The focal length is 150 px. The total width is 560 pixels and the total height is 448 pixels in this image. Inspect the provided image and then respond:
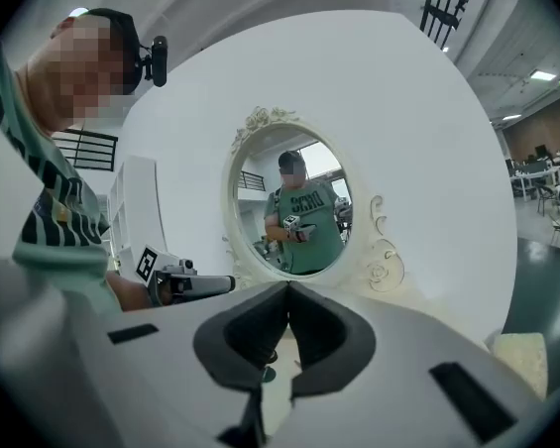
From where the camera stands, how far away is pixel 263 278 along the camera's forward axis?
0.574 m

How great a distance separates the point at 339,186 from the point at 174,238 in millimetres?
989

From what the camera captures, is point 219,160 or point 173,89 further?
point 173,89

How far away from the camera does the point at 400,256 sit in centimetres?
36.4

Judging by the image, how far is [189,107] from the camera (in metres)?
0.677

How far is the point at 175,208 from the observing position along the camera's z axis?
2.698ft

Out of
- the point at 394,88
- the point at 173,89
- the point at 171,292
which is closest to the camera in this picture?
the point at 171,292

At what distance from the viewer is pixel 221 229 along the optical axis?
651 millimetres

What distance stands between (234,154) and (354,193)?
47.0 centimetres

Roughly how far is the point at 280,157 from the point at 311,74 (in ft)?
1.113

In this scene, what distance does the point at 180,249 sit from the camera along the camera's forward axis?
849 mm

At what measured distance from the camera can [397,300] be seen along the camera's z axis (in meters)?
0.373

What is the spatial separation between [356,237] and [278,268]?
0.320 meters

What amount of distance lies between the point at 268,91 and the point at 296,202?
456mm

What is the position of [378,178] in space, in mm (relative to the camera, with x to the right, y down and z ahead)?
(279, -125, 363)

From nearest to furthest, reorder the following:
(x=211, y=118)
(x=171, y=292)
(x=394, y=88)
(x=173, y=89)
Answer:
(x=171, y=292) → (x=394, y=88) → (x=211, y=118) → (x=173, y=89)

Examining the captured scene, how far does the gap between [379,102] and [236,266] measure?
80.2 cm

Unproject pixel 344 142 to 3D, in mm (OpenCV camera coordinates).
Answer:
(192, -243, 385)

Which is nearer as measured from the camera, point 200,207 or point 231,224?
point 231,224

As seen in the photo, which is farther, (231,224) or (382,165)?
(231,224)

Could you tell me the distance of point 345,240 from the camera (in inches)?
18.01

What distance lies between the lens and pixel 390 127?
1.064 ft

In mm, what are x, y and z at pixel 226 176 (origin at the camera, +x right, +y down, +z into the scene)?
(-222, -190, 581)
